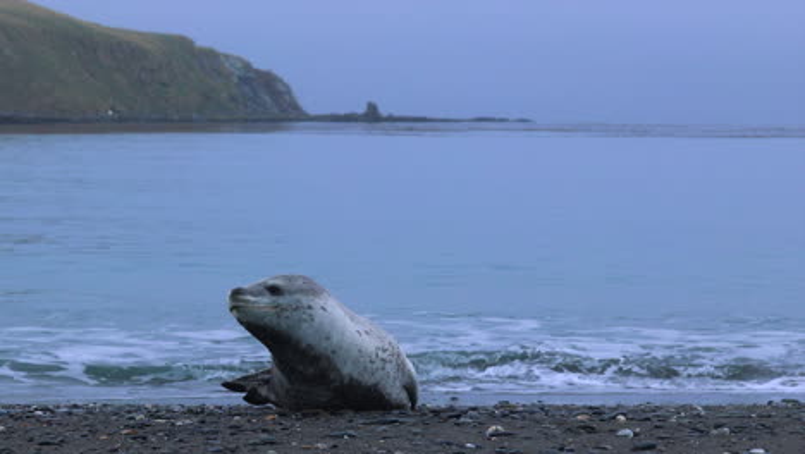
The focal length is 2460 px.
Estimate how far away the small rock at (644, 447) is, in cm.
1586.2
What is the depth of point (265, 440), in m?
16.29
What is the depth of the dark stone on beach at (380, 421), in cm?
1801.3
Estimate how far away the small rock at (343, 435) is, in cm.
1676.0
